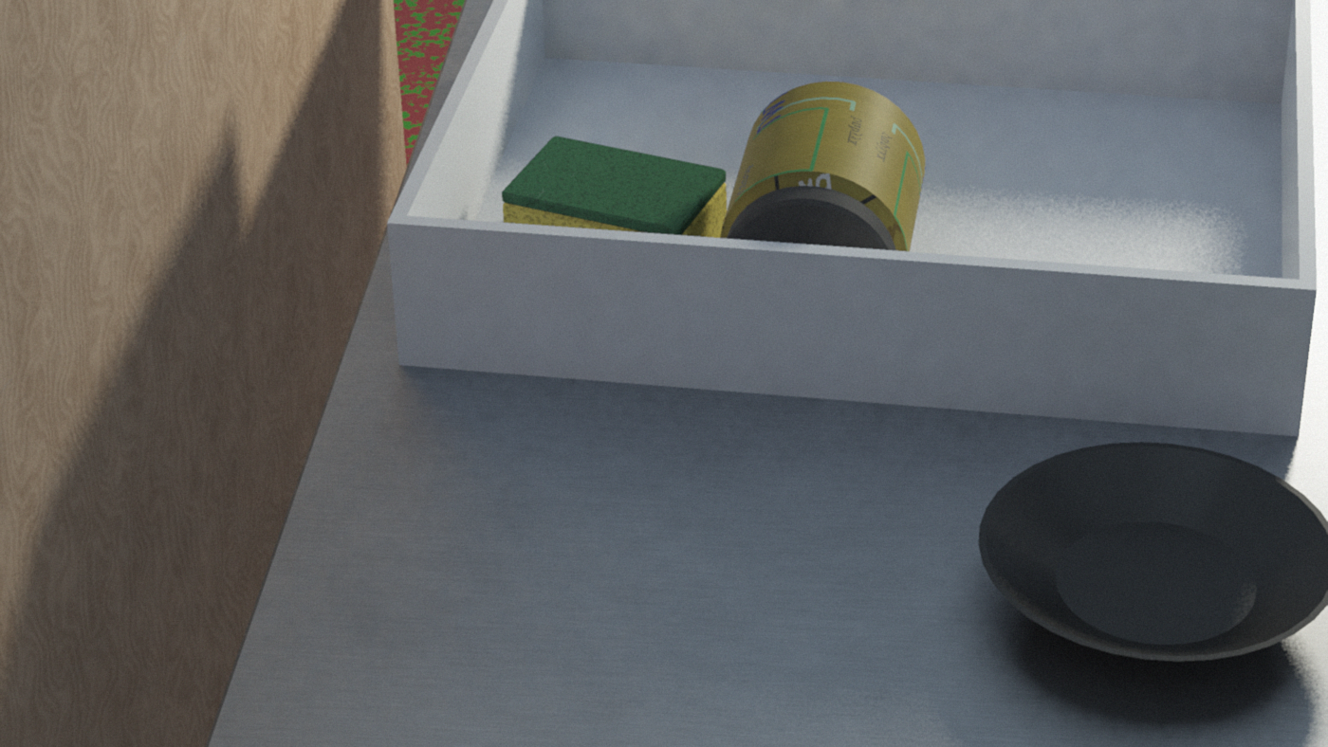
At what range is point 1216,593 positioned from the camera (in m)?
1.18

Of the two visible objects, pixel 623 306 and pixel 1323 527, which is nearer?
pixel 1323 527

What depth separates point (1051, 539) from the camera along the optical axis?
1201 millimetres

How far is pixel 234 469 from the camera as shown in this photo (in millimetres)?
1529

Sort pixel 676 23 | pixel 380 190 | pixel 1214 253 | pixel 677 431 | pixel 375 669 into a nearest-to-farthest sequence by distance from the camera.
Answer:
pixel 375 669, pixel 677 431, pixel 1214 253, pixel 676 23, pixel 380 190

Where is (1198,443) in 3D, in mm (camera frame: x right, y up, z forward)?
(230, -30, 1267)

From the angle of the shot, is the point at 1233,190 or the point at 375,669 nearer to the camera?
the point at 375,669

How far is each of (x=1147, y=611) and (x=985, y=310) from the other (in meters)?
0.16

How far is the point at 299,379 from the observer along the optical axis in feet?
5.49

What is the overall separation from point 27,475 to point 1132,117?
2.009 ft

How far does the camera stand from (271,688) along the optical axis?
1.14 meters

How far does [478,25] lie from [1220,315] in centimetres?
52.2

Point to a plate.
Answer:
[1157,551]

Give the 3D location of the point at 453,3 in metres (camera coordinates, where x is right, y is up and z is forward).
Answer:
(-0.213, 0.375, 2.980)

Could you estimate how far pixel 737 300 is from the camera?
50.39 inches

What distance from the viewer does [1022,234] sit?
1.41 m

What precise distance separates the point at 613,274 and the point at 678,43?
0.30 meters

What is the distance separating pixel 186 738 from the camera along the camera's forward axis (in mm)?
1452
